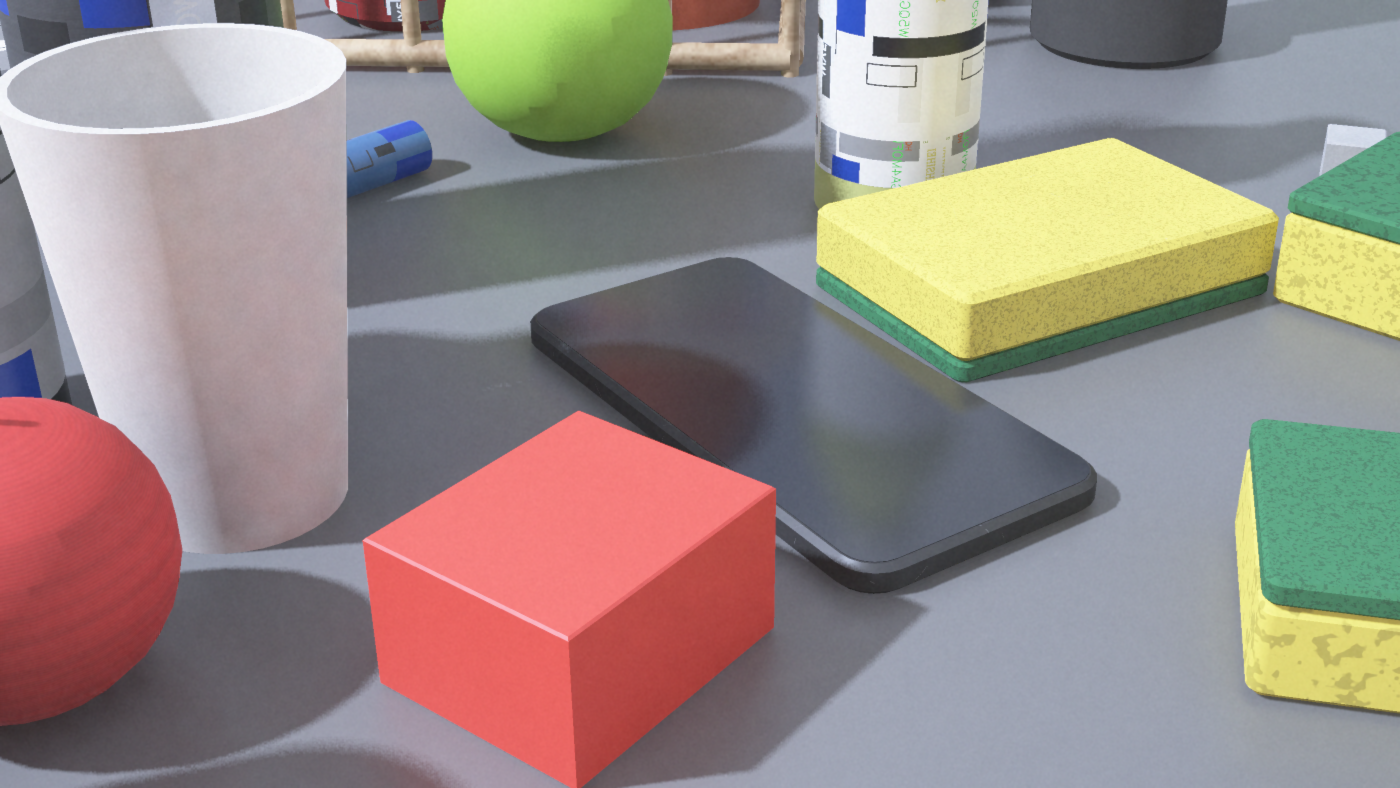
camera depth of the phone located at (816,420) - 16.9 inches.
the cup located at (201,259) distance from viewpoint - 13.8 inches.
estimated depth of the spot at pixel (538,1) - 22.7 inches.
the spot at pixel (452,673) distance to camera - 13.1 inches.
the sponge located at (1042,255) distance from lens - 18.5 inches.
